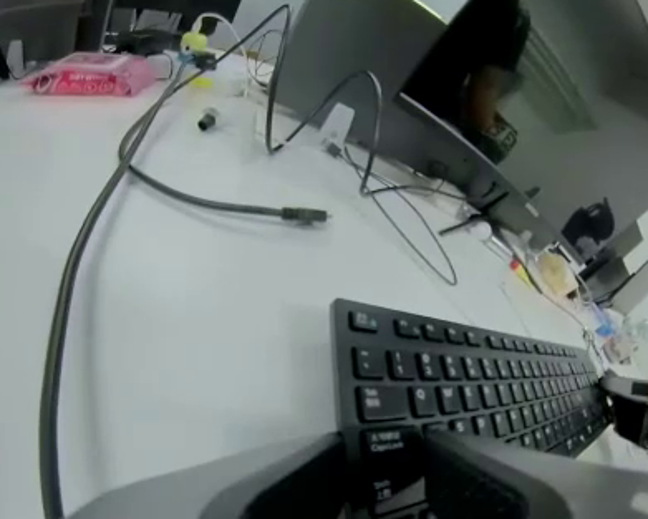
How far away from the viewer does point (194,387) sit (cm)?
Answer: about 12.3 cm
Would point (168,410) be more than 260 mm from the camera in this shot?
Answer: no
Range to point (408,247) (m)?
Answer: about 0.277 m
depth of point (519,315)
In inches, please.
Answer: about 11.8 in
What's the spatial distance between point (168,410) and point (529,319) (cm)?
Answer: about 45.8 cm
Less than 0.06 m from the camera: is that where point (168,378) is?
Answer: no
